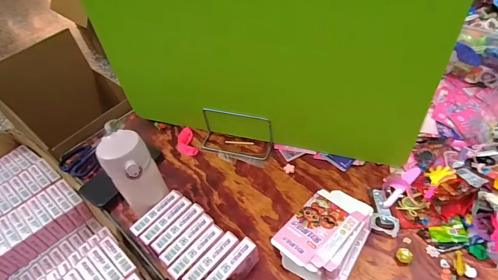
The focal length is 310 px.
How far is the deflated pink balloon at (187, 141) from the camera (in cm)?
70.1
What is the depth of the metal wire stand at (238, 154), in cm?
65.5
